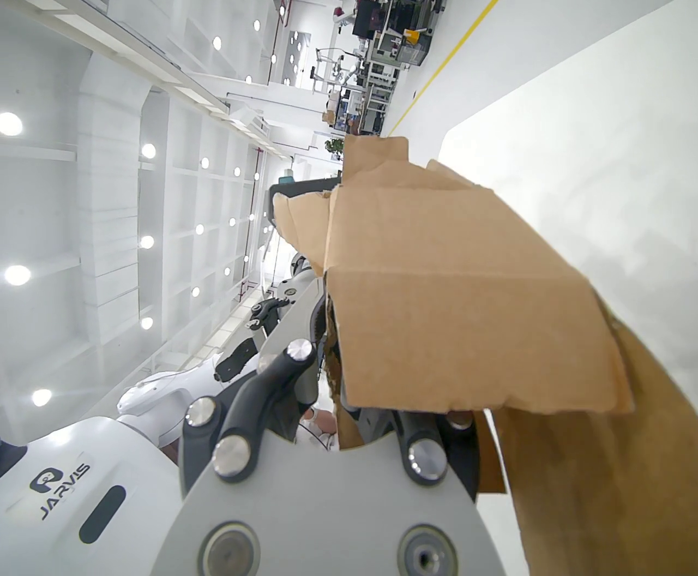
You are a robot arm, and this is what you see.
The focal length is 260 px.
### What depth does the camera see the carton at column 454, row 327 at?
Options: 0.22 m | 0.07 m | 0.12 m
0.07 m

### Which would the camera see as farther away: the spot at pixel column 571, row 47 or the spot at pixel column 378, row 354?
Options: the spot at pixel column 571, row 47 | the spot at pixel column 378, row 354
the spot at pixel column 571, row 47

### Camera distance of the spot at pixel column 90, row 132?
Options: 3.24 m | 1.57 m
3.24 m

